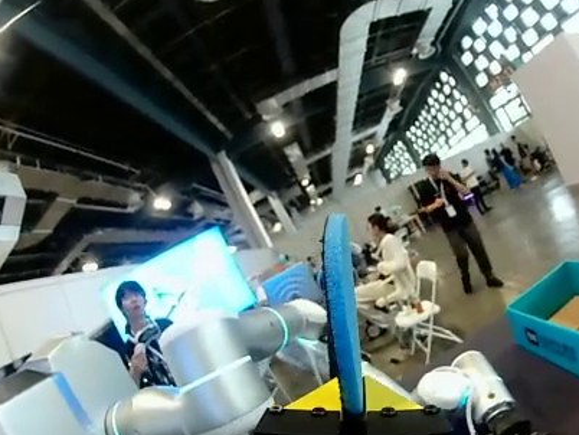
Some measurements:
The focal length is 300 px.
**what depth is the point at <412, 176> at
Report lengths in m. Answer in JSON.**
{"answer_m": 6.671}

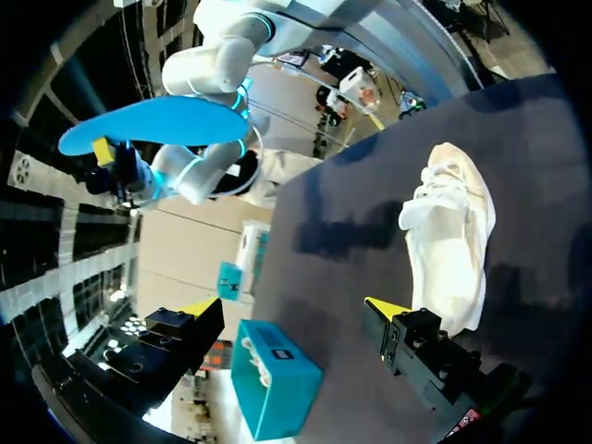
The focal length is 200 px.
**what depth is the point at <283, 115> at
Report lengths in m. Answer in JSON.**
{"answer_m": 2.243}

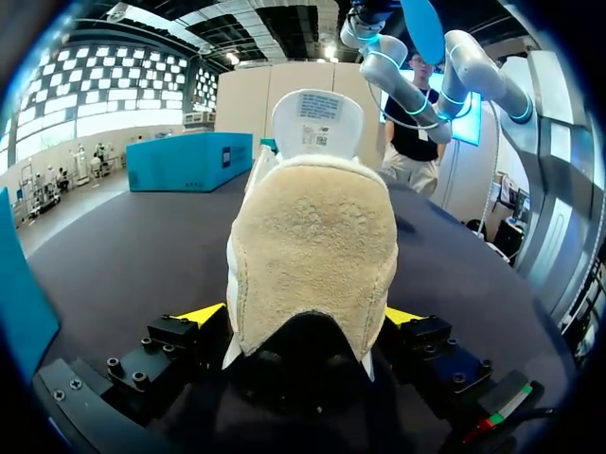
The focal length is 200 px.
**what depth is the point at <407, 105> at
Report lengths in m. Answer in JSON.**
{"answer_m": 0.490}

